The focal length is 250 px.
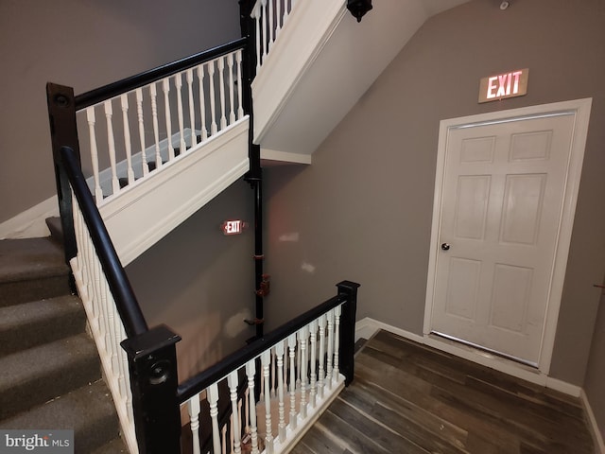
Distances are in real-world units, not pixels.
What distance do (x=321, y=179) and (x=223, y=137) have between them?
4.03ft

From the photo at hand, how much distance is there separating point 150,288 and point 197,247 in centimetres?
63

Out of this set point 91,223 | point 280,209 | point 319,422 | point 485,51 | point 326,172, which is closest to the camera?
point 91,223

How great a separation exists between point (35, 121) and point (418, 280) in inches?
136

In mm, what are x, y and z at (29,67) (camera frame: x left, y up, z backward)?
(2106, 1230, -1948)

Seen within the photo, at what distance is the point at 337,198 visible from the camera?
2773mm

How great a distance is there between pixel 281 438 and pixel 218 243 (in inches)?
86.3

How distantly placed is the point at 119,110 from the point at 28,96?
22.7 inches

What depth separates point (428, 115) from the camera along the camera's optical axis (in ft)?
7.03

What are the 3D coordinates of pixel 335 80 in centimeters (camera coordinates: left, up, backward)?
(-27, 122, -212)

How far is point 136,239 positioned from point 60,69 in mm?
1652

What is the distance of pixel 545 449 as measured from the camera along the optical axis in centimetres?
138

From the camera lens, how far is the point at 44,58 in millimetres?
1992

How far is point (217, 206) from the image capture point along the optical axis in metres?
3.11

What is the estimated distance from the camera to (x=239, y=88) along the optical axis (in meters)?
2.07

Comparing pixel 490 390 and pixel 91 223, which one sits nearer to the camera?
pixel 91 223

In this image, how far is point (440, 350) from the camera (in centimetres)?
222

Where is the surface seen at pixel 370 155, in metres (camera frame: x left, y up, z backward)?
(-0.67, 0.70, -2.48)

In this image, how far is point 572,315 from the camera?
5.57 ft

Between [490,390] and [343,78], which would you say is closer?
[490,390]

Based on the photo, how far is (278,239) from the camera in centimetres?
344

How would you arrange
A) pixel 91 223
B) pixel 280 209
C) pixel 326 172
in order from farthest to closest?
pixel 280 209, pixel 326 172, pixel 91 223
